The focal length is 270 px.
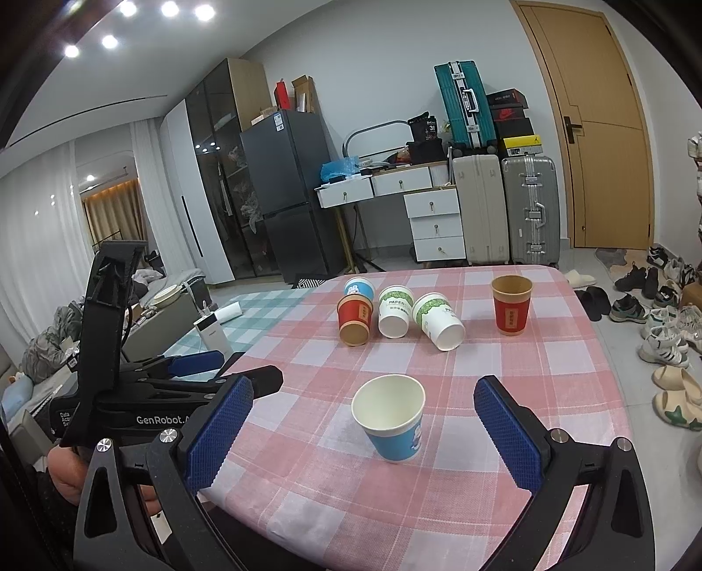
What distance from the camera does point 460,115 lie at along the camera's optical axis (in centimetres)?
129.0

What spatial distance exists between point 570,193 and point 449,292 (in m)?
1.933

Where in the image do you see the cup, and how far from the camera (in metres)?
[393, 417], 0.289 metres

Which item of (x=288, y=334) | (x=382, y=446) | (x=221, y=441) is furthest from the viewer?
(x=288, y=334)

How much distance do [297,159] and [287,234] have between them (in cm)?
63.9

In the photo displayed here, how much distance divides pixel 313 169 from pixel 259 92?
121.5 cm

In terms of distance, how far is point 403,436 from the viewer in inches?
9.15

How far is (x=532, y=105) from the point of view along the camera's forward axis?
1324mm

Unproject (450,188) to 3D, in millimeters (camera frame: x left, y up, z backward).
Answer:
(-556, 734, -1533)

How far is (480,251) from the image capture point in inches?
65.31

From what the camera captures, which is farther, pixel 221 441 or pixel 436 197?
pixel 436 197

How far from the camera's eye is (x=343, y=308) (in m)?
0.523

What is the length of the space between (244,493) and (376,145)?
2.301m

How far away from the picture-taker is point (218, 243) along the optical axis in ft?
8.648

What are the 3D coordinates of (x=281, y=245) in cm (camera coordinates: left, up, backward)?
(70.7, 50.8, -222.8)

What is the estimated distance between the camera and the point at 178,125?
6.674 feet

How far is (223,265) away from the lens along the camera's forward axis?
276.6 centimetres

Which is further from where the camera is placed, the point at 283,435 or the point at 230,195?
the point at 230,195
